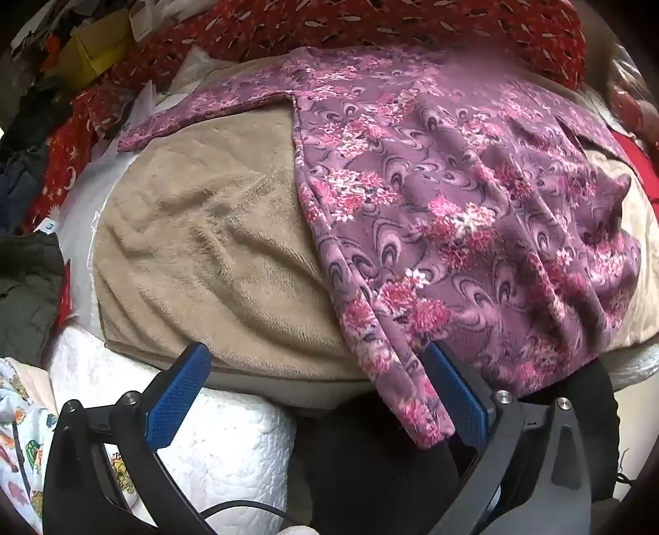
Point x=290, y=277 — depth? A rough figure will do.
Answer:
19 cm from the camera.
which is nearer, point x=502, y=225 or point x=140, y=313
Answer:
That's point x=502, y=225.
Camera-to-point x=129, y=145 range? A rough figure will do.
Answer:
That's 36 cm.
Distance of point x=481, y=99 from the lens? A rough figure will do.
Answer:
Close to 24 cm.
